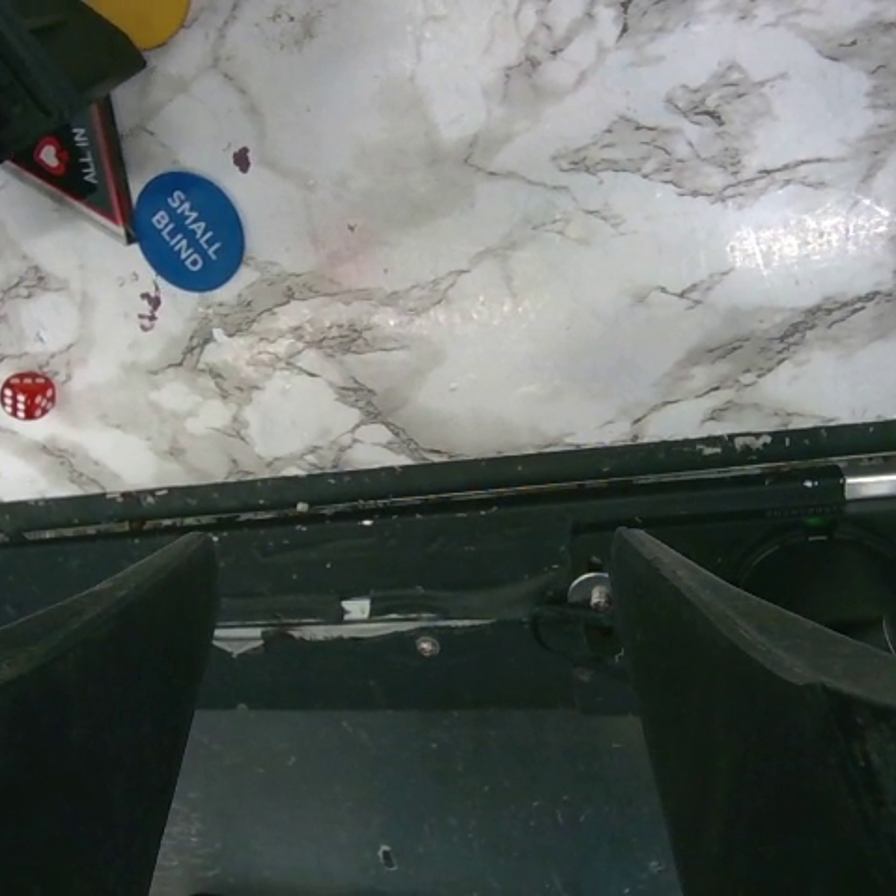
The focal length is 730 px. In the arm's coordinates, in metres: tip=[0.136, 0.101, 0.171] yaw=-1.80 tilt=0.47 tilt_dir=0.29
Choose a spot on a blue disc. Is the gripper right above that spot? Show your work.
Blue disc: at (189, 232)
Where the gripper would land: (529, 323)
Error right in the picture ≈ -0.142 m
Error up in the picture ≈ 0.034 m
Picture right, in the arm's axes = (cos(yaw), sin(yaw)) = (cos(-1.80), sin(-1.80)) = (-0.227, -0.974)
Picture up, in the arm's axes = (-sin(yaw), cos(yaw)) = (0.974, -0.227)
Move = error right · picture right + error up · picture up = -0.142 · (-0.227, -0.974) + 0.034 · (0.974, -0.227) = (0.065, 0.131) m
New position = tip + move = (0.136, 0.101) + (0.065, 0.131) = (0.201, 0.232) m
Distance to move = √(0.065² + 0.131²) = 0.146 m
Lined up (within 0.02 m)? 0.146 ≥ 0.02, so no
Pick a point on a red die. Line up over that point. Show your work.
Red die: at (28, 392)
Where the gripper would land: (529, 323)
Error right in the picture ≈ -0.235 m
Error up in the picture ≈ -0.040 m
Picture right, in the arm's axes = (cos(yaw), sin(yaw)) = (cos(-1.80), sin(-1.80)) = (-0.227, -0.974)
Picture up, in the arm's axes = (-sin(yaw), cos(yaw)) = (0.974, -0.227)
Move = error right · picture right + error up · picture up = -0.235 · (-0.227, -0.974) + (-0.040) · (0.974, -0.227) = (0.014, 0.238) m
New position = tip + move = (0.136, 0.101) + (0.014, 0.238) = (0.150, 0.339) m
Distance to move = √(0.014² + 0.238²) = 0.238 m
Lined up already (within 0.02 m)? 0.238 ≥ 0.02, so no
